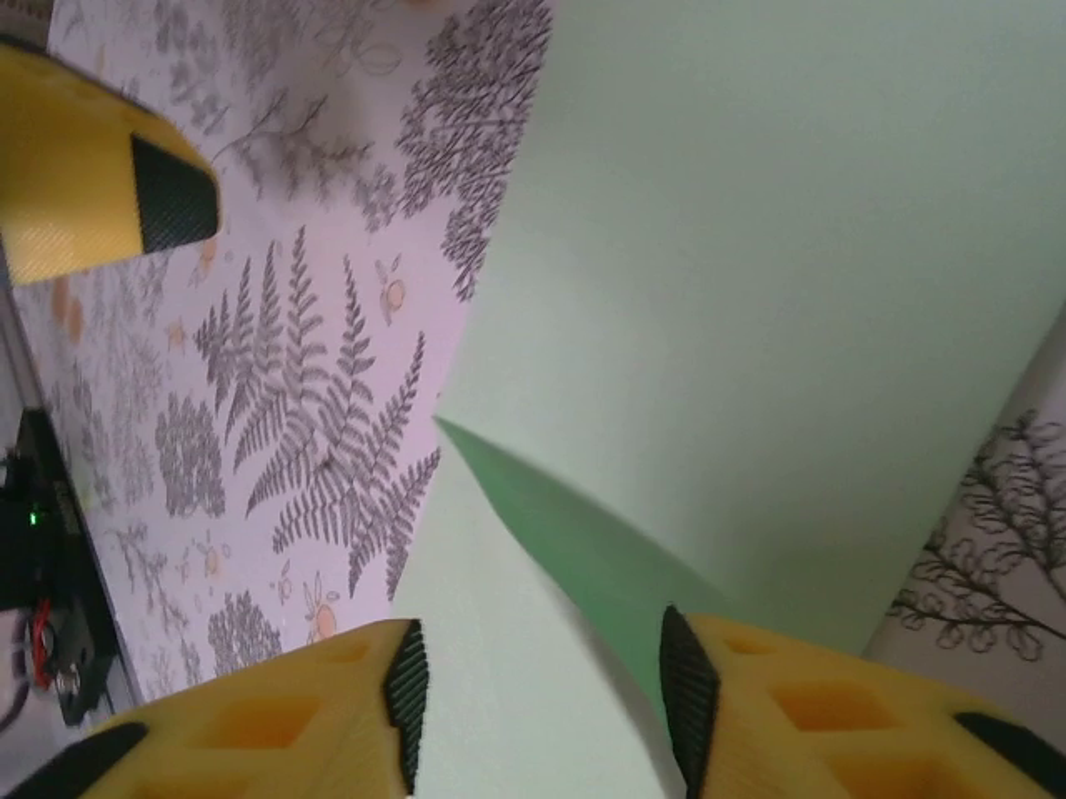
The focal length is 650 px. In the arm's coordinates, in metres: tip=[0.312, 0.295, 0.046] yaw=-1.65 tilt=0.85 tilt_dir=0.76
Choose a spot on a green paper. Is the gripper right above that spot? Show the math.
Green paper: pixel (620, 578)
Spot straight below the gripper: (665, 603)
Error right in the image ≈ -0.010 m
Error up in the image ≈ 0.003 m
Image right, in the arm's axes = (cos(yaw), sin(yaw)) = (cos(-1.65), sin(-1.65)) = (-0.079, -0.997)
Image up, in the arm's axes = (-sin(yaw), cos(yaw)) = (0.997, -0.079)
Move = error right × image right + error up × image up = -0.010 × (-0.079, -0.997) + 0.003 × (0.997, -0.079) = (0.004, 0.010) m
New position = tip + move = (0.312, 0.295) + (0.004, 0.010) = (0.316, 0.305) m
Length of the move = √(0.004² + 0.010²) = 0.011 m
Lined up (within 0.02 m)? 0.011 < 0.02, so yes
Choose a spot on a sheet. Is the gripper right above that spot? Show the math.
Sheet: pixel (242, 383)
Spot straight below the gripper: (665, 603)
Error right in the image ≈ -0.169 m
Error up in the image ≈ 0.055 m
Image right, in the arm's axes = (cos(yaw), sin(yaw)) = (cos(-1.65), sin(-1.65)) = (-0.079, -0.997)
Image up, in the arm's axes = (-sin(yaw), cos(yaw)) = (0.997, -0.079)
Move = error right × image right + error up × image up = -0.169 × (-0.079, -0.997) + 0.055 × (0.997, -0.079) = (0.068, 0.164) m
New position = tip + move = (0.312, 0.295) + (0.068, 0.164) = (0.380, 0.459) m
Length of the move = √(0.068² + 0.164²) = 0.178 m
Lined up (within 0.02 m)? 0.178 ≥ 0.02, so no
